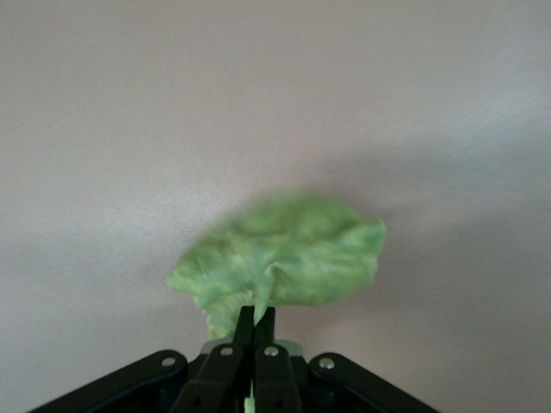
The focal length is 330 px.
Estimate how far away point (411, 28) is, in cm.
19.8
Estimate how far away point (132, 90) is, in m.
0.21
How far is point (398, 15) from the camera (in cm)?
19.8
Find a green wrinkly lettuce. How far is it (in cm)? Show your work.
Location: (301, 249)
Opposite edges: (175, 289), (381, 222)
Span in the image = √((381 - 175)² + (289 - 222)²) = 217 px
True span ≈ 11.7 cm
Depth = focal length × true span / span in the image = 330 × 11.7 / 217 = 17.8 cm
